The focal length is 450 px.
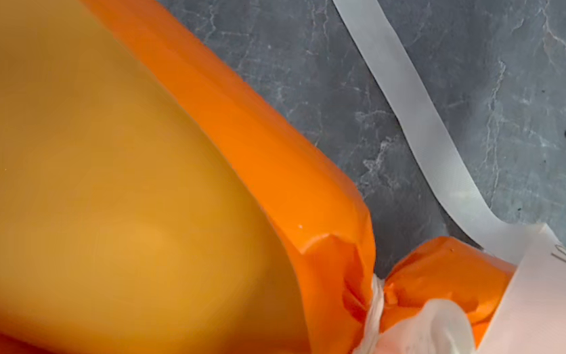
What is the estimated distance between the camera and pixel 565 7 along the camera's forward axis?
0.912ft

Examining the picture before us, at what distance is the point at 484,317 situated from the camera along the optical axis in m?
0.136

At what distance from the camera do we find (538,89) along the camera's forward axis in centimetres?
25.5

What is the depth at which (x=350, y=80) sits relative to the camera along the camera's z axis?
24.5cm

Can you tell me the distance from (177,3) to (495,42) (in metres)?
0.181

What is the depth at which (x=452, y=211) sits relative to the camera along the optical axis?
0.742 ft

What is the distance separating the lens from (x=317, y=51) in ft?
0.815

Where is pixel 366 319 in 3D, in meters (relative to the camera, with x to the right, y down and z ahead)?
(0.029, 0.044, 0.149)

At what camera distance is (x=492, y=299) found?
0.448 feet

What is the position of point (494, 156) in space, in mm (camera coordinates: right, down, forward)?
(120, -11, 238)

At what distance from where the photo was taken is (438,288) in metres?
0.148

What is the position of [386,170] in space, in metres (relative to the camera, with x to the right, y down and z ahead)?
(0.055, -0.003, 0.231)

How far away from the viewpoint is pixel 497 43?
0.262 m
